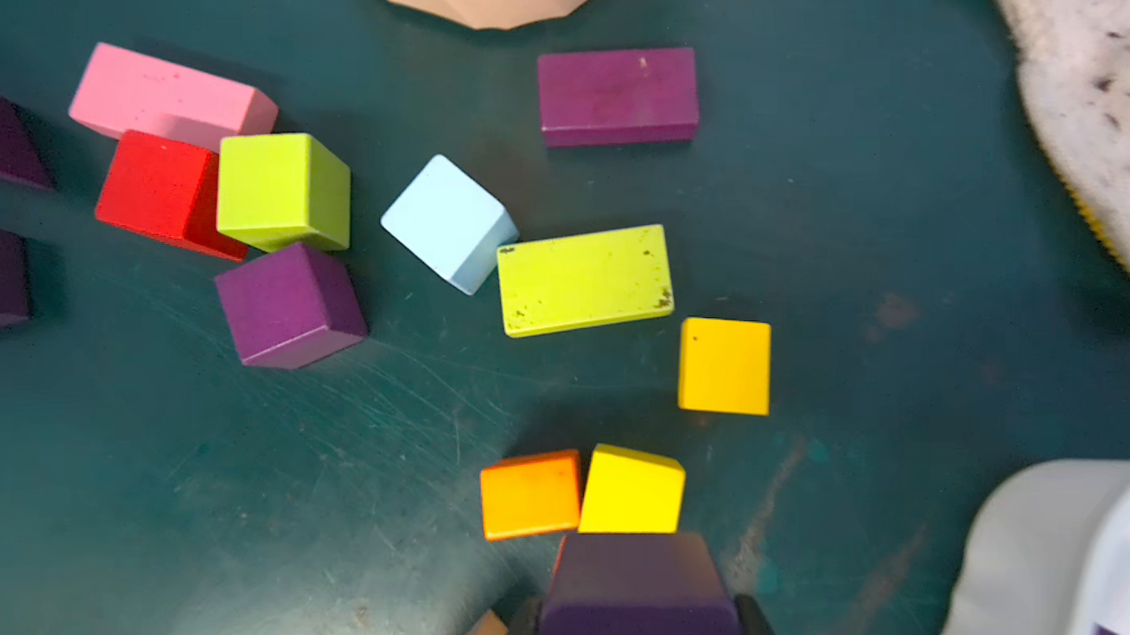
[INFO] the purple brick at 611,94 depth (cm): 19.8
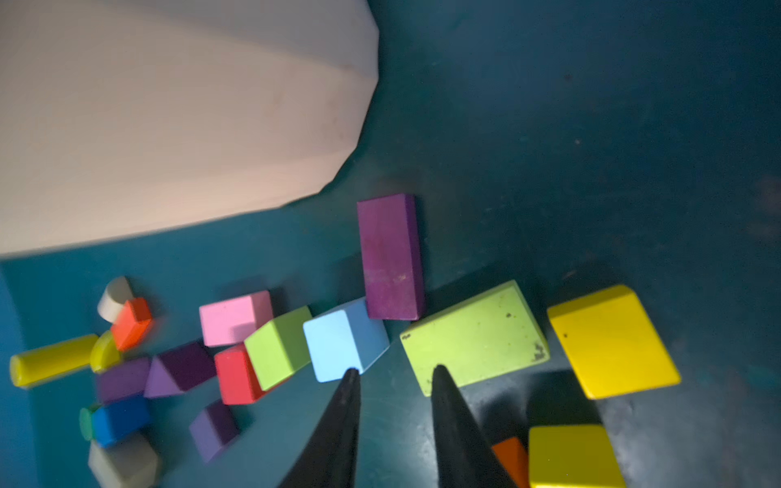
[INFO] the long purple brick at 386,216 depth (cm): 13.8
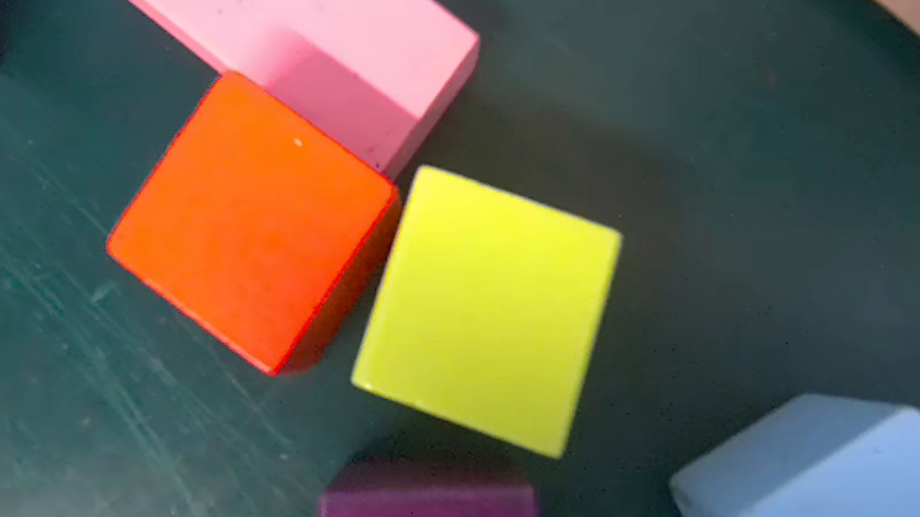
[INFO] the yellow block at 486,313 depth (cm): 10.5
